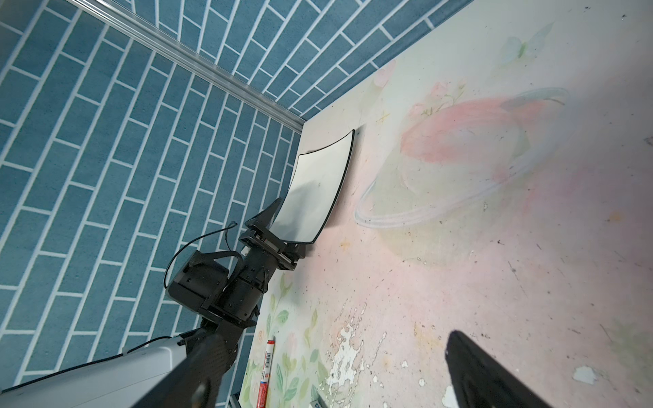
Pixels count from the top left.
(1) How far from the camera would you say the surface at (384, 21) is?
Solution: 0.399 m
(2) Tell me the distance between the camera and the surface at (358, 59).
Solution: 0.483 m
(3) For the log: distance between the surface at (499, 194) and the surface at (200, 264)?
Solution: 0.369 m
